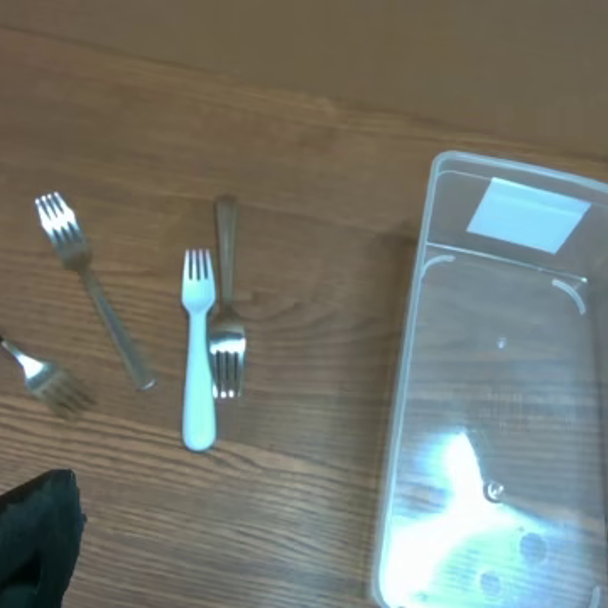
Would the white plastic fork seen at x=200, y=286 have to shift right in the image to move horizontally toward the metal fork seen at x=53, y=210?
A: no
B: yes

A

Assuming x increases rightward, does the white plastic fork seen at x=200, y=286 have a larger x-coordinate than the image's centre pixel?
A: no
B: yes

A

